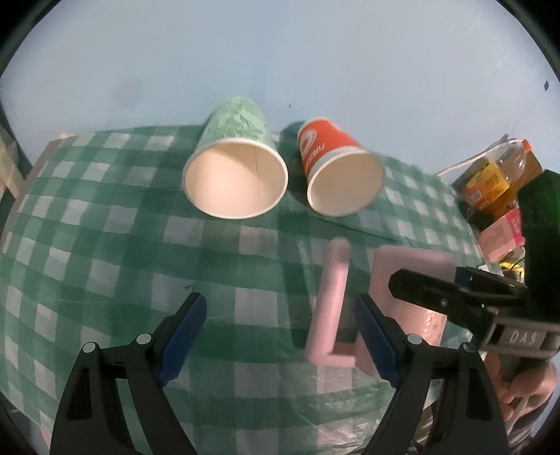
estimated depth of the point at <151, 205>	185 mm
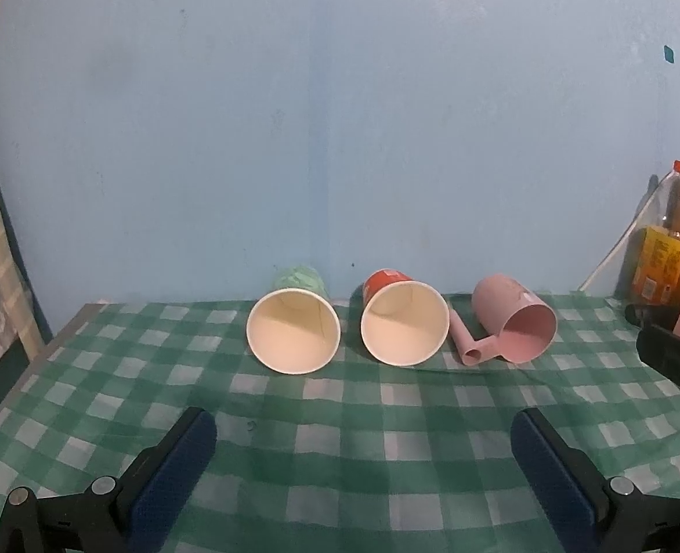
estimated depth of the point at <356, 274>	472 mm
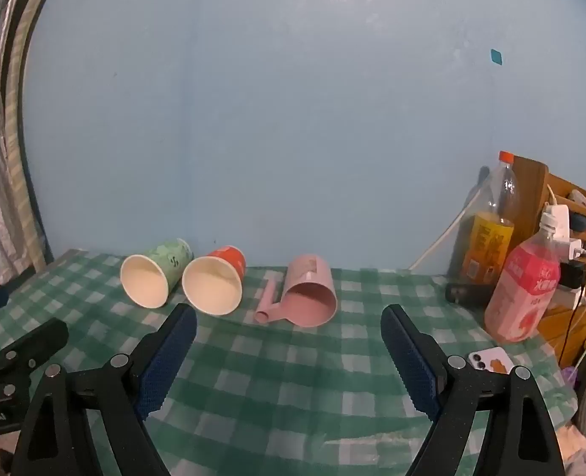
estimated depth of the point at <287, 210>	451 mm
